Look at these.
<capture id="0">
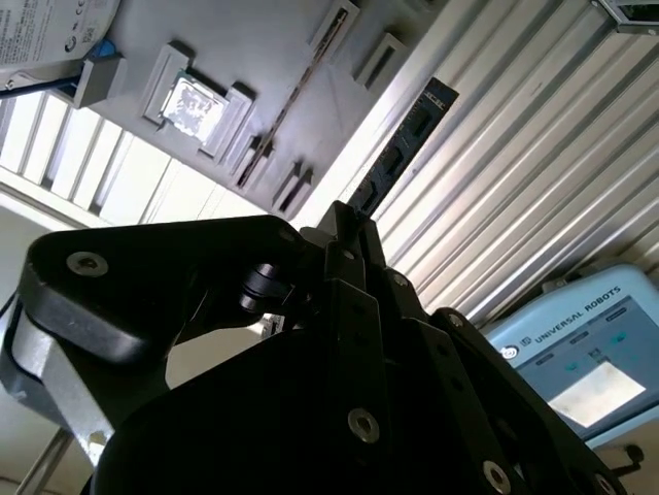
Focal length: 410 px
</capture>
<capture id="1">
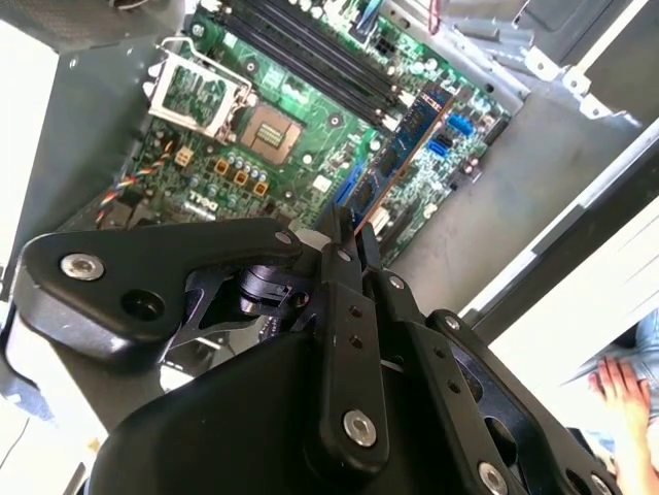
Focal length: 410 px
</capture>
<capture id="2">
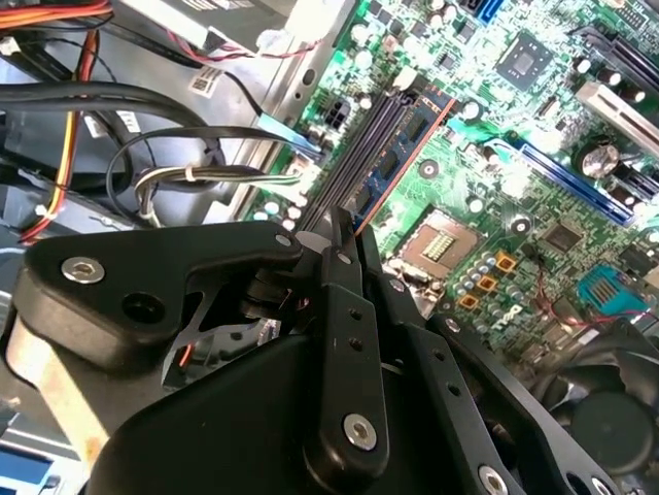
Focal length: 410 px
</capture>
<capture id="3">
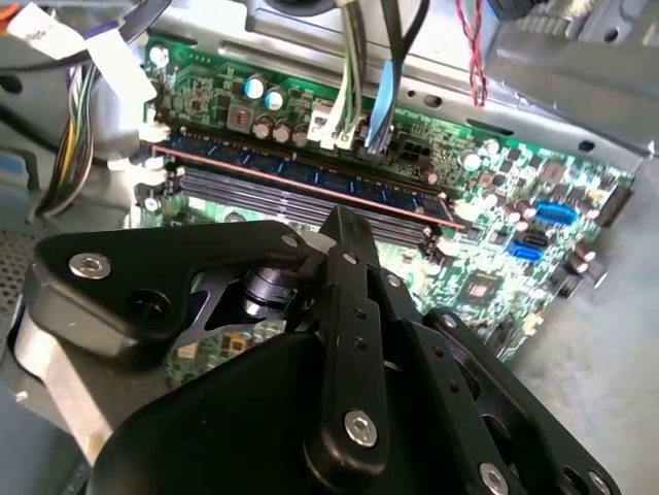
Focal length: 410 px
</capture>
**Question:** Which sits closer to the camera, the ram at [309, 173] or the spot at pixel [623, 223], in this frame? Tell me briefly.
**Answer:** Pretty sure it's the ram at [309, 173].

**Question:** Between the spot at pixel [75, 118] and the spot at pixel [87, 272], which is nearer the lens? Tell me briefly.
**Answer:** Looks like the spot at pixel [87, 272].

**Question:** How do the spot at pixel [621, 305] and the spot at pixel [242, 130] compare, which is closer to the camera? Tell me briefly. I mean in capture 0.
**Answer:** The spot at pixel [242, 130].

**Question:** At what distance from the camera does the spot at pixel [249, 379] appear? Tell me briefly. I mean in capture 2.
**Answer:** Close to 7.1 cm.

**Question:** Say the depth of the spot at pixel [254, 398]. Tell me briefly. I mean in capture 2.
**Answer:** Depth: 6.8 cm.

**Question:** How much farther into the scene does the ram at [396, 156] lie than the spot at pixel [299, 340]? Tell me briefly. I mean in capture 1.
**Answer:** About 6.5 cm.

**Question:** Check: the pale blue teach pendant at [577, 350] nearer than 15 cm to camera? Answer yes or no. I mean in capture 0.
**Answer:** No.

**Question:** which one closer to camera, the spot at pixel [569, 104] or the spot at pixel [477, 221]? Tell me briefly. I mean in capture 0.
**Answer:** Should be the spot at pixel [569, 104].

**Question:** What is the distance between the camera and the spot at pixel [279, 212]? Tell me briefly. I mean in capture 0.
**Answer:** 31.8 cm or so.

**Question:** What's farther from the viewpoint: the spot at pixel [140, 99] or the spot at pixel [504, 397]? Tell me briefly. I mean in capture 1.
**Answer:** The spot at pixel [140, 99] lies farther out.

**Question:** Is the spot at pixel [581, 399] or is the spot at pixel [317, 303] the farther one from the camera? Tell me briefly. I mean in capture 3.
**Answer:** the spot at pixel [581, 399]

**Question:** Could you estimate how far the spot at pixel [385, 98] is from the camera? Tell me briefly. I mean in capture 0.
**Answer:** Depth: 29.0 cm.

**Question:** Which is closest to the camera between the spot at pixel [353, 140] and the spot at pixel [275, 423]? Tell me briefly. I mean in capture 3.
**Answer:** The spot at pixel [275, 423] is closest.

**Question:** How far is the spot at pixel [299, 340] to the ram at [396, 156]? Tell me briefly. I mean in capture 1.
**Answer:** I get 9.0 cm.

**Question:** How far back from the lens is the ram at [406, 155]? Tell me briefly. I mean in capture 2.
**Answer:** Around 15.8 cm.

